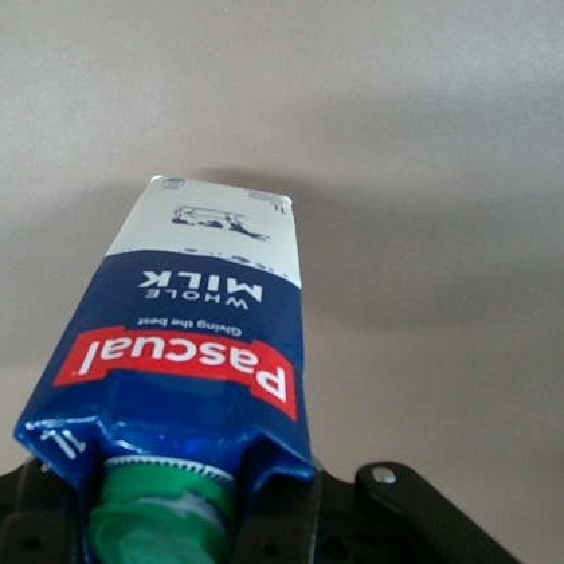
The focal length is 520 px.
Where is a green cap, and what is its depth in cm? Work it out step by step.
Pixel: (159, 513)
Edges: (90, 513), (232, 513)
Apparent size = 232 - 90 = 142 px
Physical size ~ 2.7 cm
Distance from the camera = focal length * physical size / apparent size = 520 * 2.7 / 142 = 9.9 cm
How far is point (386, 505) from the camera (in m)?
0.104
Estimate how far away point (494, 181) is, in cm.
33.2
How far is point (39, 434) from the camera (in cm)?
10.1
